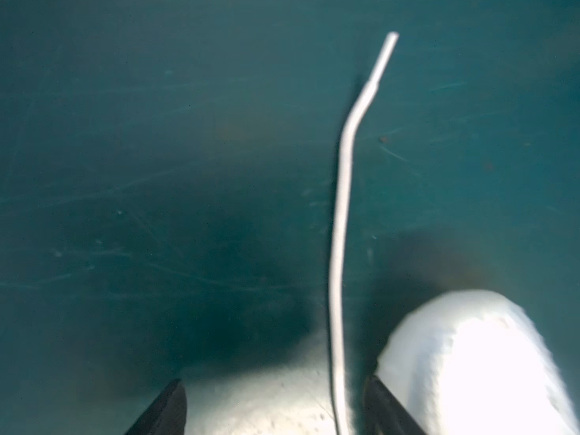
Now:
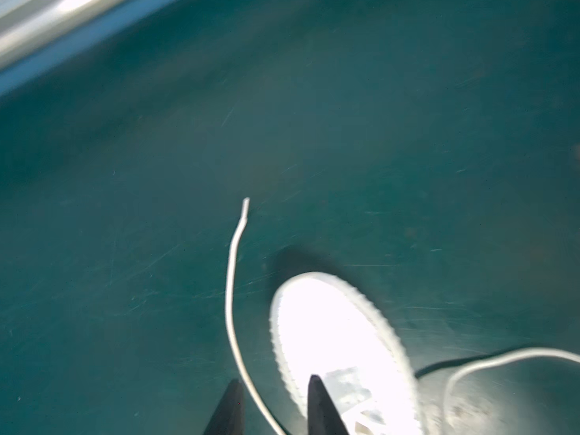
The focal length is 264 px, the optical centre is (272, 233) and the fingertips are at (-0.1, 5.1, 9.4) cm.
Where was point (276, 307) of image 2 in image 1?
[428, 348]
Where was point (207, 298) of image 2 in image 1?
[246, 292]
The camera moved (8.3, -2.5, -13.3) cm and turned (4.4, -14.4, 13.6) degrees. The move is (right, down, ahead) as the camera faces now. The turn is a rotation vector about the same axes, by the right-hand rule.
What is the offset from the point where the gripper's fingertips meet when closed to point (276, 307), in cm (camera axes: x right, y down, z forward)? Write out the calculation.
Same point in image 1: (428, 348)
Lens distortion: small
Corrected for the turn = (428, 348) rotated by (-4.4, 14.4, -13.6) degrees = (579, 343)
Disparity in x = 579 - 276 = 303 px
Pixels from centre = 579 - 272 = 307 px
Depth = (focal length * move right - pixels from centre * move ahead) / disparity = (264 * 8.3 - 307 * (-13.3)) / 303 = (2191.2 - (-4083.1)) / 303 = 6274.3 / 303 = 20.7 cm
Right of the camera ≈ 0.3 cm
Down from the camera ≈ 5.3 cm
Offset = (right, down, depth) - fingertips = (0.3, 5.3, 20.7) - (-0.1, 5.1, 9.4) = (0.4, 0.2, 11.3) cm
Between the fingers? no
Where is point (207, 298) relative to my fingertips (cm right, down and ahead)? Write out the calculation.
Same point in image 1: (246, 292)
Lens distortion: small
Corrected for the turn = (246, 292) rotated by (-4.4, 14.4, -13.6) degrees = (330, 311)
Disparity in x = 330 - 207 = 123 px
Pixels from centre = 330 - 272 = 58 px
Depth = (focal length * move right - pixels from centre * move ahead) / disparity = (264 * 8.3 - 58 * (-13.3)) / 123 = (2191.2 - (-771.4)) / 123 = 2962.6 / 123 = 24.1 cm
Right of the camera ≈ -5.9 cm
Down from the camera ≈ 5.5 cm
Offset = (right, down, depth) - fingertips = (-5.9, 5.5, 24.1) - (-0.1, 5.1, 9.4) = (-5.8, 0.4, 14.7) cm
Between the fingers? no
